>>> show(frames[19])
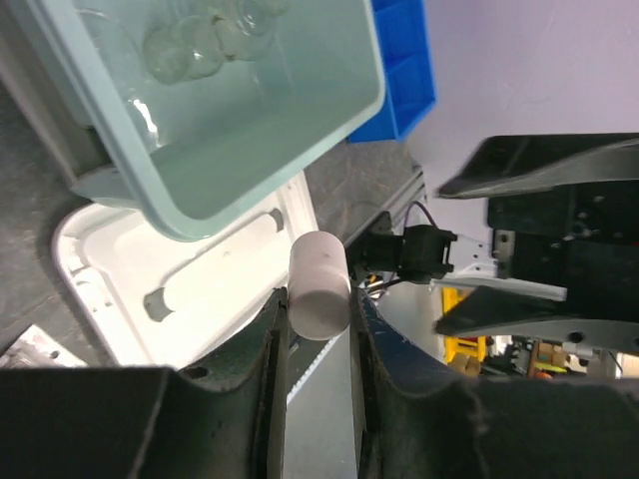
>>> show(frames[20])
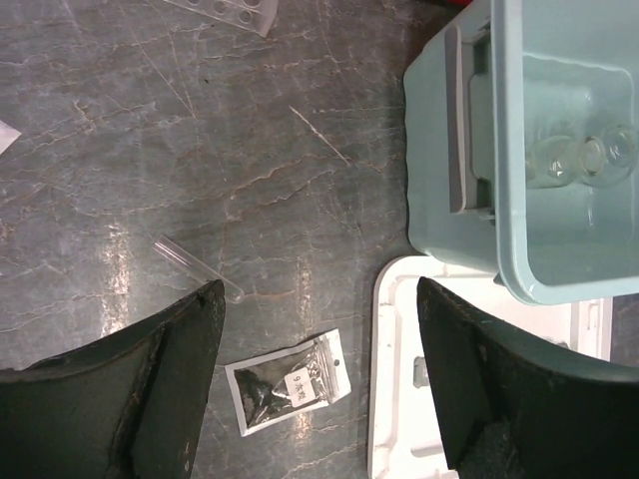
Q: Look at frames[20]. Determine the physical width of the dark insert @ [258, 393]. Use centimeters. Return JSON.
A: {"estimate_cm": 5}
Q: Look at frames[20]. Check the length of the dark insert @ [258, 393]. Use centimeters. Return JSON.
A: {"estimate_cm": 7}
